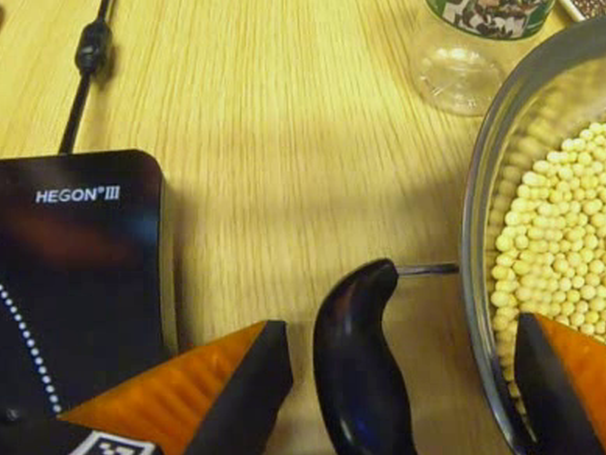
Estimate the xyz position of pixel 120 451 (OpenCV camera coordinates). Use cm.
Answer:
(-3.9, 5.4, 8.9)

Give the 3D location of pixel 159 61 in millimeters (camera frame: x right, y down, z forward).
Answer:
(-92, -110, 284)

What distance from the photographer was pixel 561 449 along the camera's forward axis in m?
0.096

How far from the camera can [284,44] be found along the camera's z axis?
29.2 cm

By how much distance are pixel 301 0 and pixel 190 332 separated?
0.835ft

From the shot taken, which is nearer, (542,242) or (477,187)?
(477,187)

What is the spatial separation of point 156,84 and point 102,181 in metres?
0.116

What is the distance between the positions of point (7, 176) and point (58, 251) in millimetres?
50

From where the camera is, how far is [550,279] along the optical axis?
196mm

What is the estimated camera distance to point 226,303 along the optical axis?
0.718 ft

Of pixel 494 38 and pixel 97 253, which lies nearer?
pixel 97 253

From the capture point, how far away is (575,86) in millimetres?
192

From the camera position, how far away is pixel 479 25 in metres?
0.210

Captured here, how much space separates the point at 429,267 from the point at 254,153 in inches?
4.29

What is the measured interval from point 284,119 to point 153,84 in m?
0.085

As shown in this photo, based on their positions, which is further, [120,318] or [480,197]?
[120,318]

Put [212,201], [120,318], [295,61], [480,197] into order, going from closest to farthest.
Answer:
[480,197]
[120,318]
[212,201]
[295,61]

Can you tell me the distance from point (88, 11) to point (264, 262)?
245 millimetres

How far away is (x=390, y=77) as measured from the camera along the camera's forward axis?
280 millimetres

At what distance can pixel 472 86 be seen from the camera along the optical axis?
24.6 cm

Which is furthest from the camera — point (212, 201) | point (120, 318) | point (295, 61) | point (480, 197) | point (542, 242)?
point (295, 61)

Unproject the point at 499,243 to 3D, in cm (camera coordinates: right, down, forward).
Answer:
(7.9, 1.0, 19.5)

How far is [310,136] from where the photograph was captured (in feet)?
0.855
